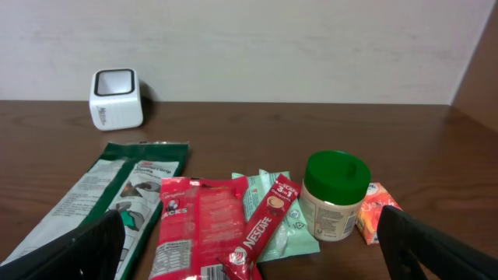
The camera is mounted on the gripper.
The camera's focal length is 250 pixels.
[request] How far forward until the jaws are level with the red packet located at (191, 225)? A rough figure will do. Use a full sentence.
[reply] Projected onto the approach axis, the distance from the fingertips to the red packet located at (191, 225) comes to 0.13 m.
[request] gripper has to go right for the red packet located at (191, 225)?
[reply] Nope.
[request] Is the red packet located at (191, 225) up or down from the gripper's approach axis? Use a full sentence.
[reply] For pointing at the red packet located at (191, 225), the required vertical shift in gripper coordinates is down.
